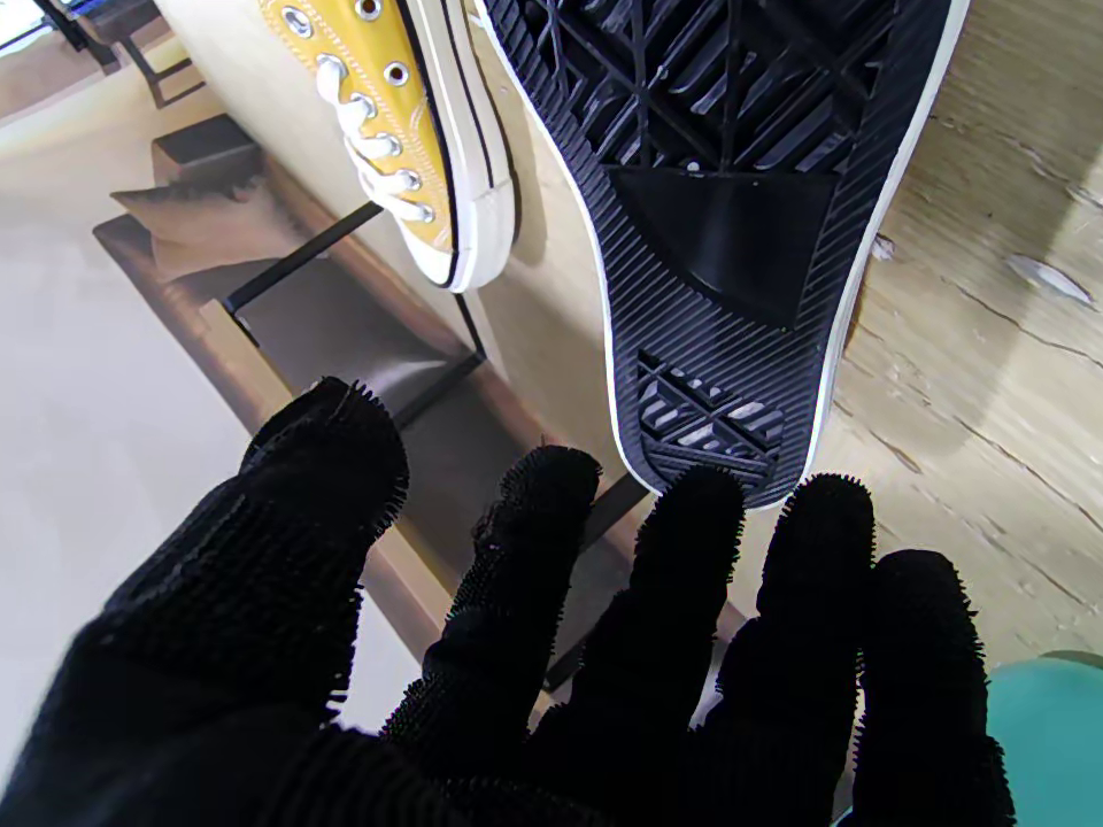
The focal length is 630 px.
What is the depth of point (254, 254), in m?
0.682
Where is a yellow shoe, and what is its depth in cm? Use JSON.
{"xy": [386, 53], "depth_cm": 24.5}
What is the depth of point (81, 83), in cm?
81.5
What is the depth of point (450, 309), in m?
0.592
